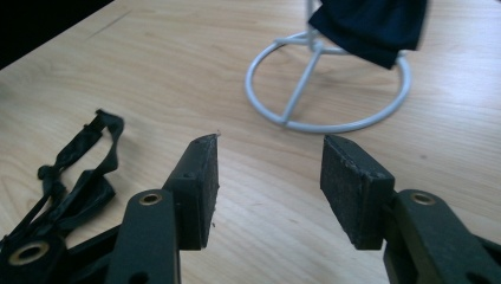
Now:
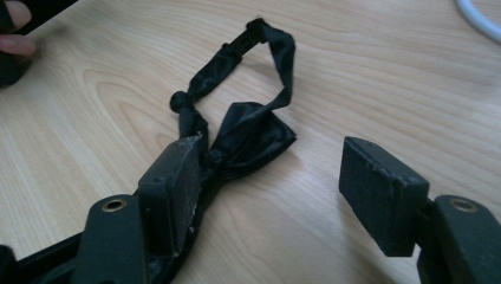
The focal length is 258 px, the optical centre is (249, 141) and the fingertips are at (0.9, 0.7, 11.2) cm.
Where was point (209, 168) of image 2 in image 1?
[49, 223]
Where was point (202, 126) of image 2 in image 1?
[60, 190]
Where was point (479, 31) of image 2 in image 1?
[251, 104]
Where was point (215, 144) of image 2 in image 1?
[62, 204]
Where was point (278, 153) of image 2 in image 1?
[102, 204]
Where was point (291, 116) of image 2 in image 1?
[126, 175]
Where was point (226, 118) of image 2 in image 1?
[77, 182]
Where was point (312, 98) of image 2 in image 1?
[143, 160]
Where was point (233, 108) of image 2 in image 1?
[83, 174]
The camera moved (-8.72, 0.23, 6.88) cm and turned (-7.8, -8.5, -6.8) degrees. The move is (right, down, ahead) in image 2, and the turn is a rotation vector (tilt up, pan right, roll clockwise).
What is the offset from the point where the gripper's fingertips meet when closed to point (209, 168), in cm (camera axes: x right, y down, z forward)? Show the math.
Match in image 1: (49, 223)
Lens distortion: small
Without the rotation = (49, 223) rotated by (7.8, 8.5, 6.8) degrees = (103, 161)
Parallax in x = 103 − 209 = -106 px
Pixels from centre = 103 − 249 = -146 px
Depth = (focal length × move right − pixels from centre × move ahead) ÷ parallax = (258 × (-8.72) − (-146) × 6.88) ÷ (-106) = (-2249.76 − (-1004.48)) ÷ (-106) = -1245.28 ÷ (-106) = 11.7 cm
Right of the camera = (x − centre x) × depth ÷ focal length = (209 − 249) × 11.7 ÷ 258 = -1.8 cm
Down from the camera = (y − centre y) × depth ÷ focal length = (168 − 141) × 11.7 ÷ 258 = 1.2 cm
From the fingertips = (right, down, depth) − fingertips = (-1.8, 1.2, 11.7) − (0.9, 0.7, 11.2) = (-2.7, 0.5, 0.5) cm
Between the fingers? maybe
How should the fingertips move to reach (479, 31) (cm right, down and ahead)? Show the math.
Match in image 1: (251, 104)
Lens distortion: small
Without the rotation = (251, 104) rotated by (7.8, 8.5, 6.8) degrees = (297, 69)
Parallax in x = 297 − 479 = -182 px
Pixels from centre = 297 − 249 = 48 px
Depth = (focal length × move right − pixels from centre × move ahead) ÷ parallax = (258 × (-8.72) − 48 × 6.88) ÷ (-182) = (-2249.76 − 330.24) ÷ (-182) = -2580 ÷ (-182) = 14.2 cm
Right of the camera = (x − centre x) × depth ÷ focal length = (479 − 249) × 14.2 ÷ 258 = 12.7 cm
Down from the camera = (y − centre y) × depth ÷ focal length = (31 − 141) × 14.2 ÷ 258 = -6.1 cm
From the fingertips = (right, down, depth) − fingertips = (12.7, -6.1, 14.2) − (0.9, 0.7, 11.2) = (11.8, -6.8, 3.0) cm
Between the fingers? no
